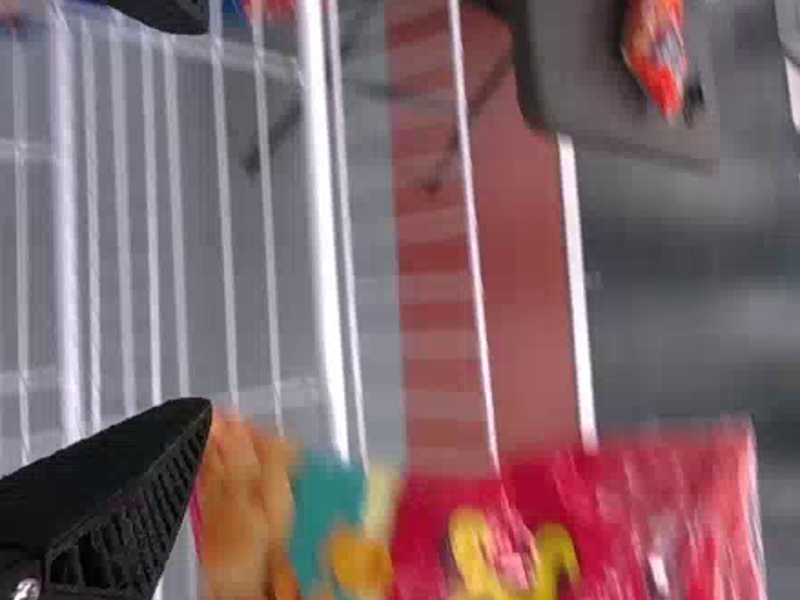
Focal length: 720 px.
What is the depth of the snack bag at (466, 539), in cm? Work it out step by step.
Physical size ≈ 16.3 cm
Endpoints: (287, 539), (758, 539)
Size in the image = 758 - 287 = 471 px
Distance from the camera = focal length * physical size / size in the image = 720 * 16.3 / 471 = 24.9 cm
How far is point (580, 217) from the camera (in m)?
2.668
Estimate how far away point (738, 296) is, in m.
3.936
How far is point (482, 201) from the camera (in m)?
2.210
